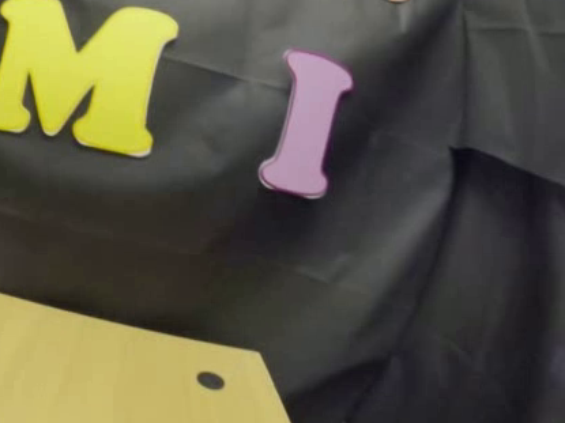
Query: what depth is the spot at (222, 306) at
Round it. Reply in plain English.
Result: That's 84 cm.
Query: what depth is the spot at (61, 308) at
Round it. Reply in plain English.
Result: That's 75 cm.
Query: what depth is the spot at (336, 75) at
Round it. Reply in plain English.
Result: That's 84 cm.
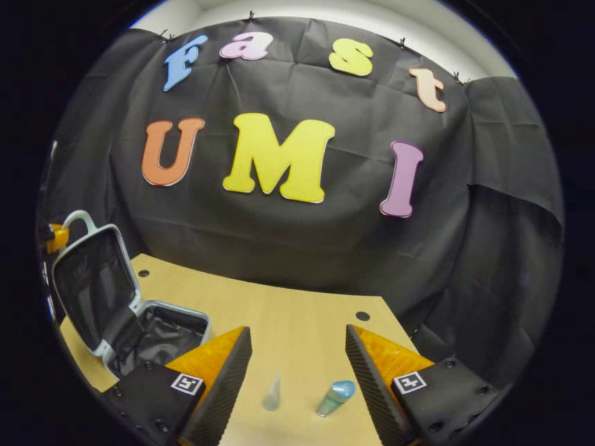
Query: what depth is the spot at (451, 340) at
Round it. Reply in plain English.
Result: That's 69 cm.
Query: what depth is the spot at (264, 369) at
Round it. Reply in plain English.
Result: That's 38 cm.
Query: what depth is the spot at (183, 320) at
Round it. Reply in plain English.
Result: That's 44 cm.
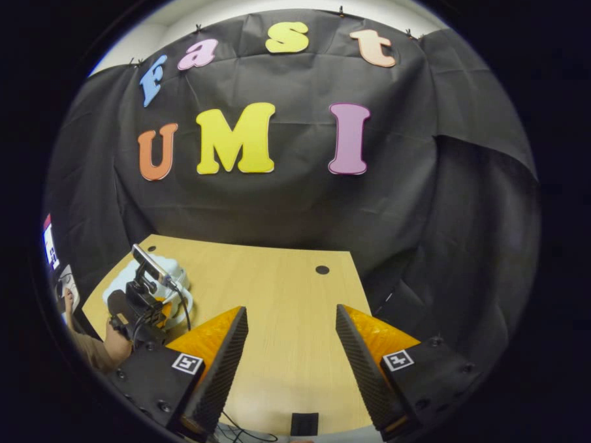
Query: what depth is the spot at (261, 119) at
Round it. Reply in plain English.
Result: That's 69 cm.
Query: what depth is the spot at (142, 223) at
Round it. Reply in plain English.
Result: That's 97 cm.
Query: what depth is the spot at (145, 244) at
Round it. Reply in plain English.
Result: That's 86 cm.
